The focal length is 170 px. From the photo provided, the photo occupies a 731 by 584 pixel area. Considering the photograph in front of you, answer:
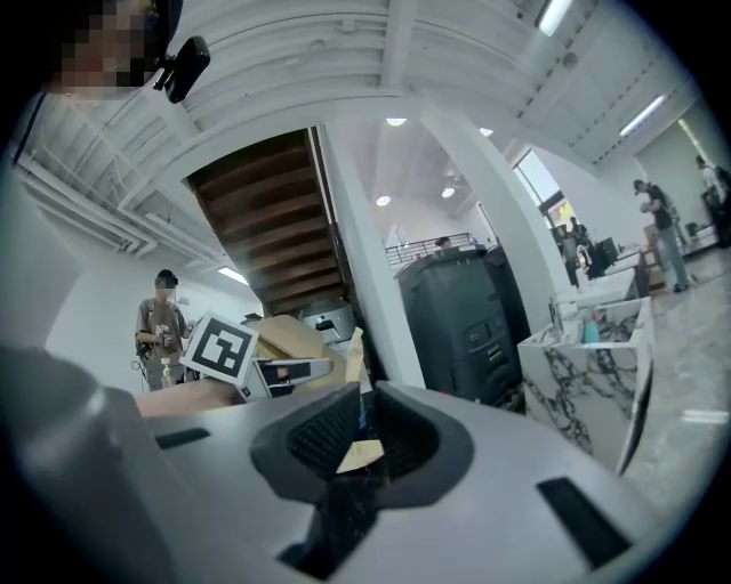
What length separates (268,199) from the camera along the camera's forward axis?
148.4 centimetres

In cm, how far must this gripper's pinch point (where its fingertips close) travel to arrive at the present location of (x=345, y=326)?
147.6

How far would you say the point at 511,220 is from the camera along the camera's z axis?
0.790 metres

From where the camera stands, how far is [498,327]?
2.772ft

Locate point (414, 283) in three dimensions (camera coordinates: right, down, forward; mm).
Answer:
(256, -57, 936)

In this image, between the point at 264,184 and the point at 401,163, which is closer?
the point at 264,184

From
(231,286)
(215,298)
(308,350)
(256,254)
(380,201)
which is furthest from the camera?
(380,201)

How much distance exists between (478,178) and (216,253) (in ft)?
10.709

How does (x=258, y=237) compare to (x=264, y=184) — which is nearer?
(x=264, y=184)

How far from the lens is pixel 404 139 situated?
3401 millimetres

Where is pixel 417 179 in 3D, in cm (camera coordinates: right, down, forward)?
(148.3, -341.6, 449.8)

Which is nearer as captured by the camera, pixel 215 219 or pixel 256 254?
pixel 215 219

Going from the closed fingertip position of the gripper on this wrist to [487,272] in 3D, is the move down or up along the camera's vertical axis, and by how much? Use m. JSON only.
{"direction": "up", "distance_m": 0.188}

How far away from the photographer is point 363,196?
2.917ft

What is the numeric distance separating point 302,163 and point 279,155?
0.780 feet

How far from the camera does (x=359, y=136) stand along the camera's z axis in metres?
3.470

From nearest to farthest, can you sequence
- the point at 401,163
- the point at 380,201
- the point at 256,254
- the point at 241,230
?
the point at 241,230 < the point at 256,254 < the point at 401,163 < the point at 380,201

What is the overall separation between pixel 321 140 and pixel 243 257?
1572 millimetres

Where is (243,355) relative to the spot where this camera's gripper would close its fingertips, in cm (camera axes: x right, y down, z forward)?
(-12.8, 1.4, 5.2)

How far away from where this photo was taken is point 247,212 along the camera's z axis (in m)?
1.514

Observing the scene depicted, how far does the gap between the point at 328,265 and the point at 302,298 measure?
0.700 meters

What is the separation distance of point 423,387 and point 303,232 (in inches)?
71.20

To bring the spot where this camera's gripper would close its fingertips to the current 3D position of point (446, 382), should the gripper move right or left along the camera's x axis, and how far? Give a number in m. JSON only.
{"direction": "right", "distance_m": 0.416}

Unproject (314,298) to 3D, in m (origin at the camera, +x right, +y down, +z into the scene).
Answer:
(-0.785, 0.068, 2.485)

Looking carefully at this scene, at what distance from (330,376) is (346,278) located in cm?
198.6

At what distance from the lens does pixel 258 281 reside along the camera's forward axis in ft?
6.661

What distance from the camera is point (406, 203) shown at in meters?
5.109
